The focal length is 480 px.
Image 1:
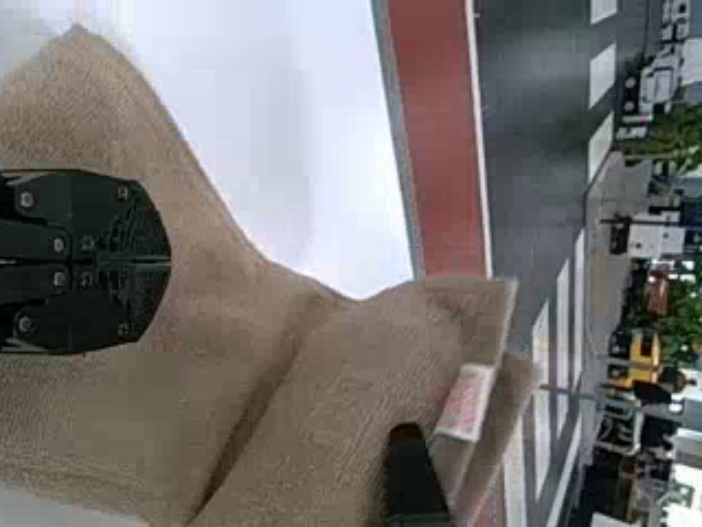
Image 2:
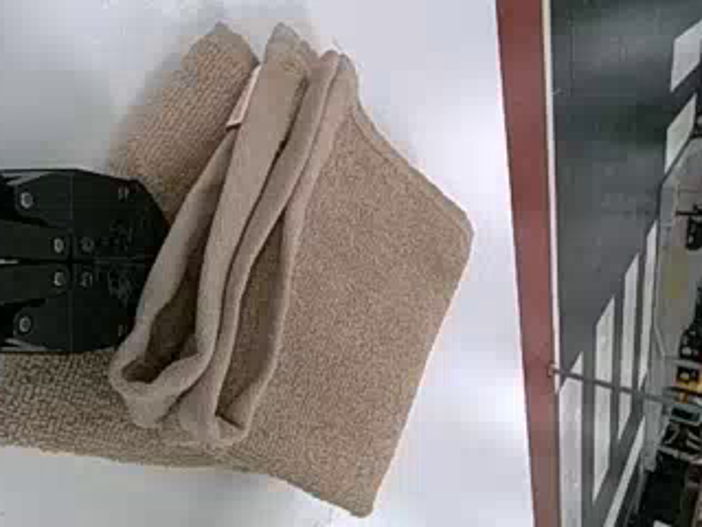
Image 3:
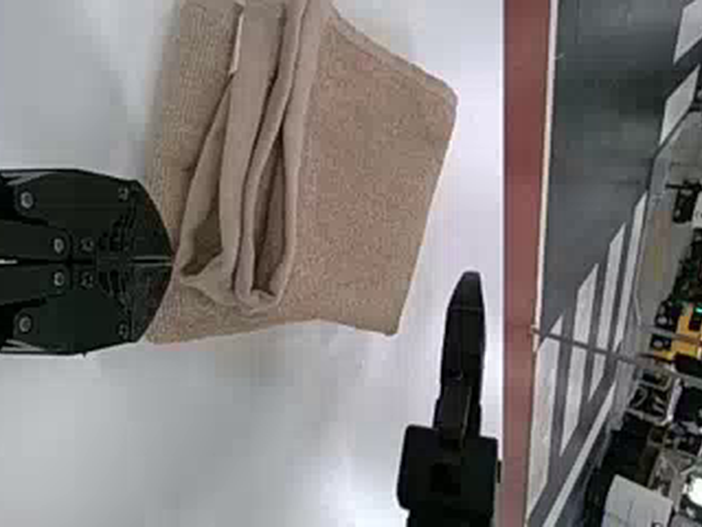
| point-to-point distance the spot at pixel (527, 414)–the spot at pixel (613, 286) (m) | 2.28 |
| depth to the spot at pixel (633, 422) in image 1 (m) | 8.13 |
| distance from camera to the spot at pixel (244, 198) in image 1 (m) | 0.31 |
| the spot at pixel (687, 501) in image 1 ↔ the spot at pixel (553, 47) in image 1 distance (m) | 8.19 |
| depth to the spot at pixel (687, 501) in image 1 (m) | 8.26 |
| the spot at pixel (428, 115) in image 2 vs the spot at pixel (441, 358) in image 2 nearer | spot at pixel (428, 115) in image 2 |
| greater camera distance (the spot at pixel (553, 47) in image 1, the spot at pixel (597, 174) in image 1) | spot at pixel (597, 174) in image 1 |
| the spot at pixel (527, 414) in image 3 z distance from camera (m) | 4.00 |
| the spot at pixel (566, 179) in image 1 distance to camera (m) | 5.00 |
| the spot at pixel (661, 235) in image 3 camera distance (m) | 7.17 |
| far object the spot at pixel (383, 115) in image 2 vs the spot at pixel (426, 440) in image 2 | spot at pixel (426, 440) in image 2 |
